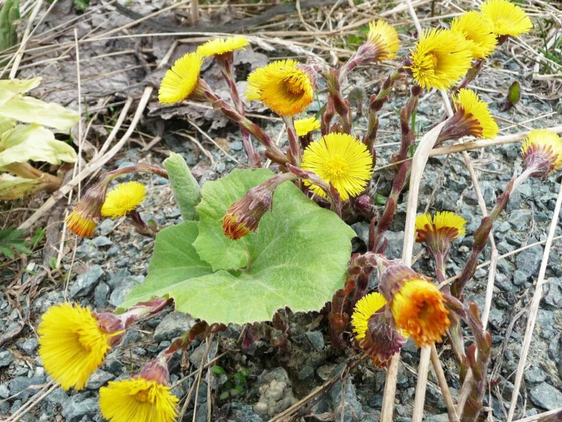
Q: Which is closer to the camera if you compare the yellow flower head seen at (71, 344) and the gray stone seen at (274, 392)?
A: That would be the yellow flower head.
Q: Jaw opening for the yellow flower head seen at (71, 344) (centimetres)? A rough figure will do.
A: It's about 3 centimetres across.
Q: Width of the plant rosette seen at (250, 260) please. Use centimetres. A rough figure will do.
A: Probably around 8 centimetres.
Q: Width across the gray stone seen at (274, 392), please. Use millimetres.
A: 16 millimetres or so.
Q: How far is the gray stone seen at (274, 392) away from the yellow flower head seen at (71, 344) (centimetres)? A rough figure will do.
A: The distance is about 9 centimetres.
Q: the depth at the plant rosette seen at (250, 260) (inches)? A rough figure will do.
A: Roughly 13 inches from the viewpoint.
